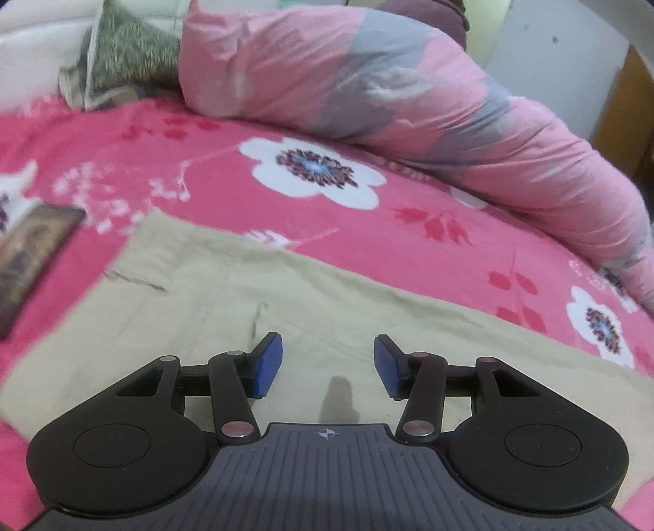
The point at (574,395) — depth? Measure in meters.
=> 0.228 meters
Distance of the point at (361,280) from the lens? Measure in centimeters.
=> 23.9 centimeters
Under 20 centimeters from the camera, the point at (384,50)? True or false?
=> false
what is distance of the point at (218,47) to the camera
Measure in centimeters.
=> 39.7 centimeters
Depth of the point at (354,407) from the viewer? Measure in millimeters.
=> 158 millimeters
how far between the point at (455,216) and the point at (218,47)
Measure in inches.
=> 19.9 inches
